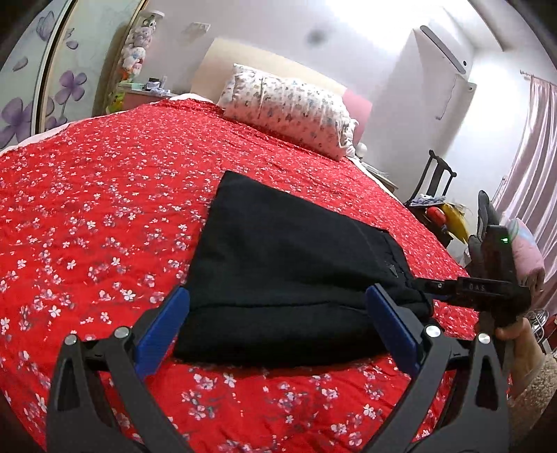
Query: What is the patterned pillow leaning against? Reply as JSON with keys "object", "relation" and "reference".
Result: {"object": "patterned pillow", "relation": "leaning against", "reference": "headboard"}
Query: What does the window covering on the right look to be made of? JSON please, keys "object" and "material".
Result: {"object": "curtain", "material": "fabric"}
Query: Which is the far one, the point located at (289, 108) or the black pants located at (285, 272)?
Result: That would be the point located at (289, 108).
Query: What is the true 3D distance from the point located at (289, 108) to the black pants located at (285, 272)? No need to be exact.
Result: ~40 in
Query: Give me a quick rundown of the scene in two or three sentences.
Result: It's a bedroom with a bed covered in a red floral spread, and a dark folded garment lies in the middle of it. A patterned pillow rests at the headboard, with a flower-decorated wardrobe on the left and a chair and curtain on the right. A hand at the right edge holds a black gripper device with blue pads.
